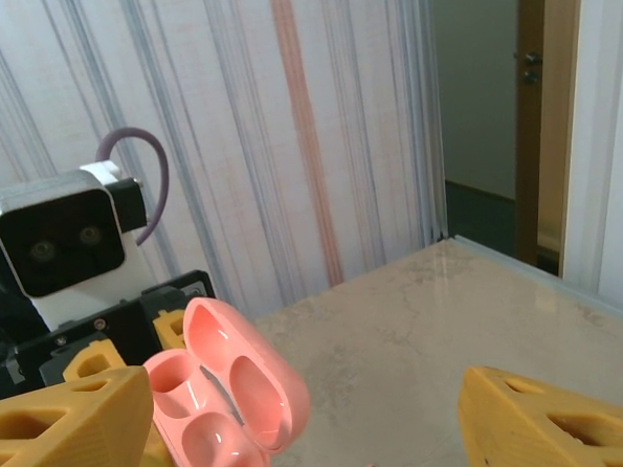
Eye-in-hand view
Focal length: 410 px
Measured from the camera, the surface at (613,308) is 58.7cm away.
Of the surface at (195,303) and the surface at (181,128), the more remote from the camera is the surface at (181,128).
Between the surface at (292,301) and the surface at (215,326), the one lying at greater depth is the surface at (292,301).
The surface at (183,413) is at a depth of 12.4cm.
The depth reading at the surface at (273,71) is 68.9cm.
